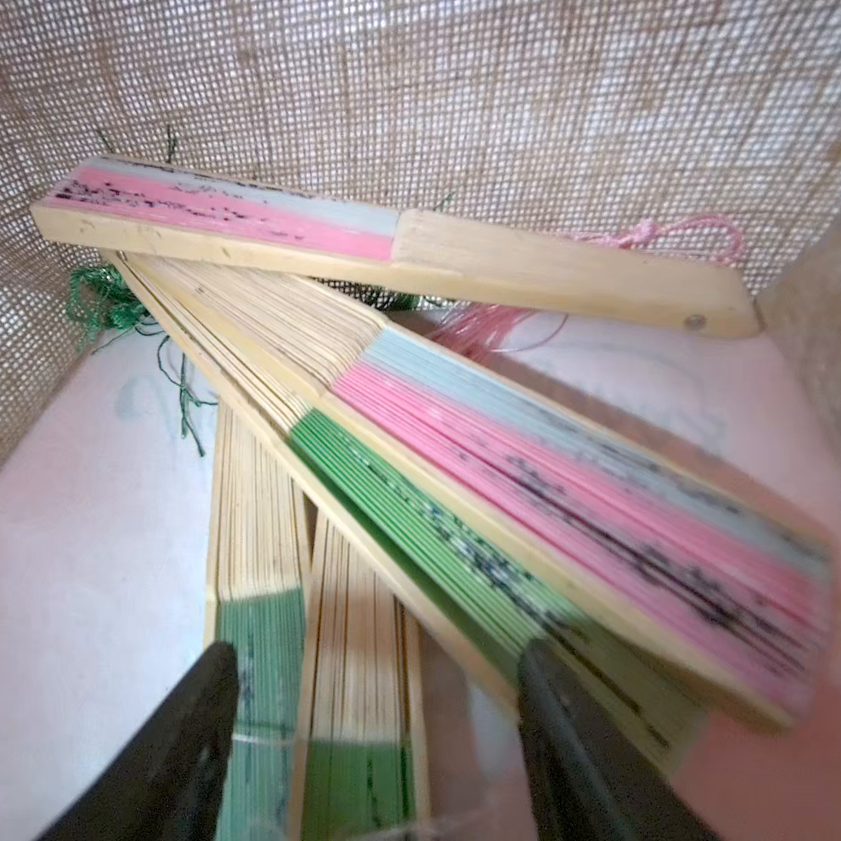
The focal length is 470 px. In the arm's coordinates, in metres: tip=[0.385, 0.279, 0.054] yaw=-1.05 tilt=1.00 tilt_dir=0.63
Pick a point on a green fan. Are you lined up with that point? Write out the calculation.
Green fan: pixel (262, 626)
Where the gripper would land if lowered straight down: (386, 675)
Error right in the picture ≈ -0.030 m
Error up in the picture ≈ 0.009 m
Picture right, in the arm's axes = (cos(yaw), sin(yaw)) = (cos(-1.05), sin(-1.05)) = (0.498, -0.867)
Picture up, in the arm's axes = (-sin(yaw), cos(yaw)) = (0.867, 0.498)
Move = error right × picture right + error up × picture up = -0.030 × (0.498, -0.867) + 0.009 × (0.867, 0.498) = (-0.007, 0.030) m
New position = tip + move = (0.385, 0.279) + (-0.007, 0.030) = (0.378, 0.309) m
Distance to move = √((-0.007)² + 0.030²) = 0.031 m
Lined up (within 0.02 m)? 0.031 ≥ 0.02, so no
